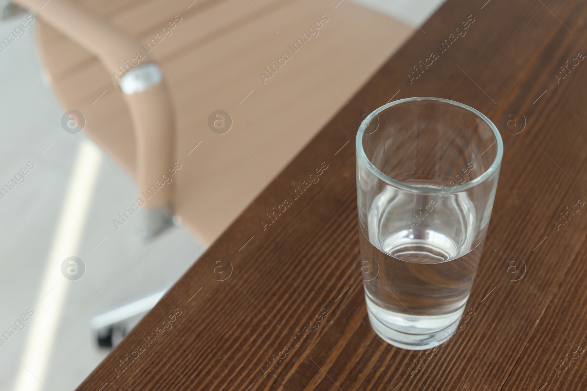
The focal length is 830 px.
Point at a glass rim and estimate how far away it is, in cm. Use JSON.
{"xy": [422, 187], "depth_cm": 41.7}
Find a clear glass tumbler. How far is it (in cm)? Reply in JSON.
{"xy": [423, 213], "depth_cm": 47.7}
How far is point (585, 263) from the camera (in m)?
0.545
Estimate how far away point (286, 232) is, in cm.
57.2
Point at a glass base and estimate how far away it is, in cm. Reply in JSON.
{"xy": [410, 335], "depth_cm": 49.8}
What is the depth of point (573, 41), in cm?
69.6
